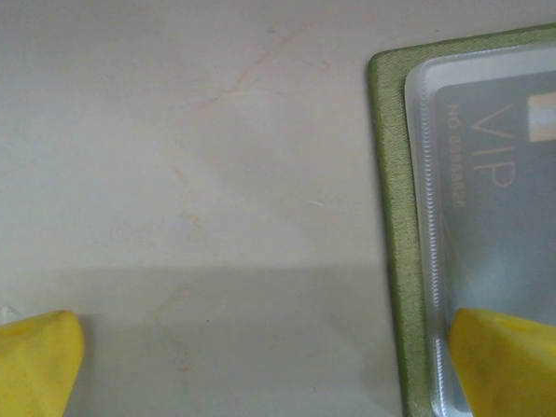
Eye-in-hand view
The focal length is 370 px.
Operator: From the wrist cam's point of view, where is the grey VIP card at (491,184) relative to the gripper's aim, horizontally and vertically (cm)?
Robot: right 5.8, then up 3.4
Operator: How far is it, along the gripper's heading, from the fingertips to the grey VIP card at (491,184) (cm)? Just the number.
Robot: 1.6
